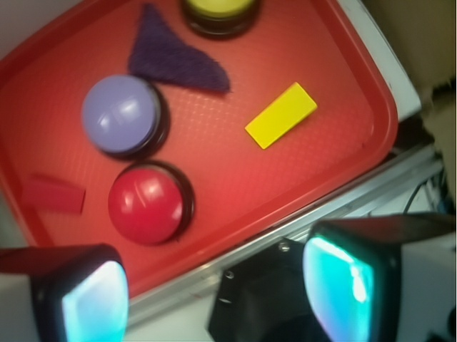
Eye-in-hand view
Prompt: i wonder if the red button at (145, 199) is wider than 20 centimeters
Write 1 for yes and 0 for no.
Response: 0

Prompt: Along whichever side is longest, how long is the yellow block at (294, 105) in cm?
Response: approx. 6.7 centimeters

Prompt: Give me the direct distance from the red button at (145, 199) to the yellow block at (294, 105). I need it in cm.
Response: approx. 16.9 centimeters

